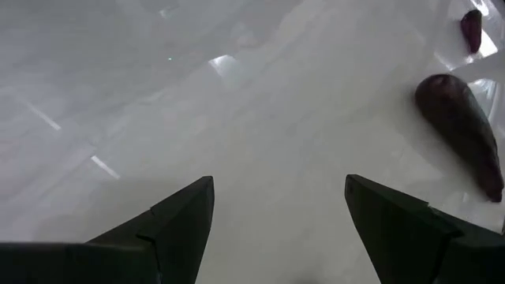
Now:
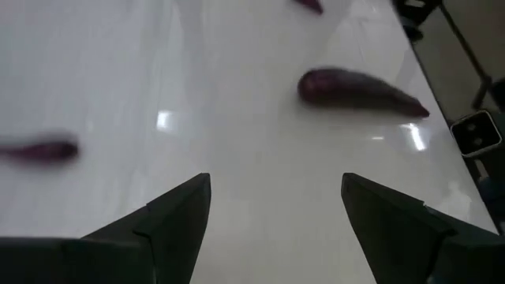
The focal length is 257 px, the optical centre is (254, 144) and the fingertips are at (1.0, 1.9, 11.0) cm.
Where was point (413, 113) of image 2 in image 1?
[487, 188]
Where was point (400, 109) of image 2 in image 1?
[481, 173]
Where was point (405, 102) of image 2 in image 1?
[493, 168]
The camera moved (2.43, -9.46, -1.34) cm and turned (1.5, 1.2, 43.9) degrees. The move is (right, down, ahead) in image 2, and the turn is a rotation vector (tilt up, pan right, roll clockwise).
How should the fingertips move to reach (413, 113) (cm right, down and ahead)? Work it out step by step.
Same point in image 1: (487, 188)
Lens distortion: small
With the camera's turn undone = (487, 188) rotated by (-1.5, -1.2, -43.9) degrees = (446, 25)
Disparity in y = 25 − 113 = -88 px
Pixels from centre = 25 − 144 = -119 px
Depth = (focal length × move down − pixels from centre × move ahead) ÷ disparity = (257 × (-9.46) − (-119) × (-1.34)) ÷ (-88) = (-2431.22 − 159.46) ÷ (-88) = -2590.68 ÷ (-88) = 29.4 cm
Right of the camera ≈ 18.4 cm
Down from the camera ≈ -3.6 cm
Offset = (right, down, depth) − fingertips = (18.4, -3.6, 29.4) − (1.0, 1.9, 11.0) = (17.4, -5.5, 18.4) cm
Would the fingertips close on that exact spot? no
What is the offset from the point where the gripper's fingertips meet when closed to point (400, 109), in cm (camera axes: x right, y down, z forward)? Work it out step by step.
Same point in image 1: (481, 173)
Lens distortion: small
With the camera's turn undone = (481, 173) rotated by (-1.5, -1.2, -43.9) degrees = (431, 18)
Disparity in y = 18 − 109 = -91 px
Pixels from centre = 18 − 144 = -126 px
Depth = (focal length × move down − pixels from centre × move ahead) ÷ disparity = (257 × (-9.46) − (-126) × (-1.34)) ÷ (-91) = (-2431.22 − 168.84) ÷ (-91) = -2600.06 ÷ (-91) = 28.6 cm
Right of the camera ≈ 16.4 cm
Down from the camera ≈ -4.0 cm
Offset = (right, down, depth) − fingertips = (16.4, -4.0, 28.6) − (1.0, 1.9, 11.0) = (15.4, -5.9, 17.6) cm
Would the fingertips close on that exact spot? no
